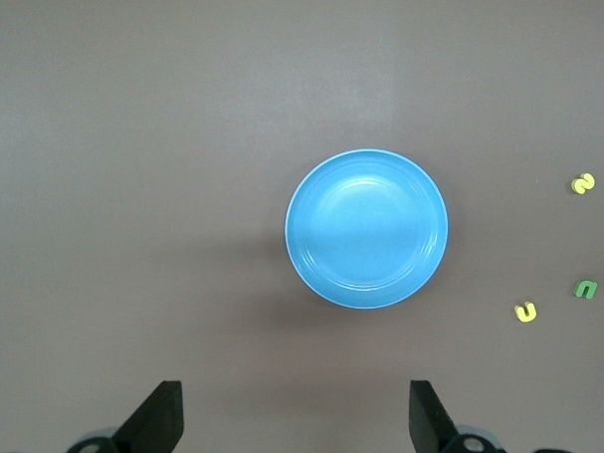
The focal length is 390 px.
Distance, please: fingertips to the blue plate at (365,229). roughly 13.3 inches
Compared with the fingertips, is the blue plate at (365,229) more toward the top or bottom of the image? top
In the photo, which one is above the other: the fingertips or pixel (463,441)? the fingertips
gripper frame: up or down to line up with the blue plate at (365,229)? up
